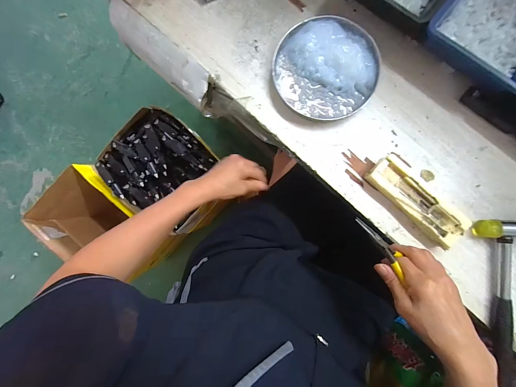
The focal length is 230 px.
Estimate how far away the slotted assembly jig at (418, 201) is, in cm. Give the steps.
Edge pixels: (376, 163), (459, 238)
Real size ≈ 15.3 cm
Size in the image = √((459 − 376)² + (238 − 163)²) = 112 px
Distance = focal length × real size ÷ size in the image = 230 × 15.3 ÷ 112 = 31.4 cm
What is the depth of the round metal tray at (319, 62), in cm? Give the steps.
Edge pixels: (271, 68), (379, 68)
Real size ≈ 15.2 cm
Size in the image = 379 − 271 = 108 px
Distance = focal length × real size ÷ size in the image = 230 × 15.2 ÷ 108 = 32.4 cm
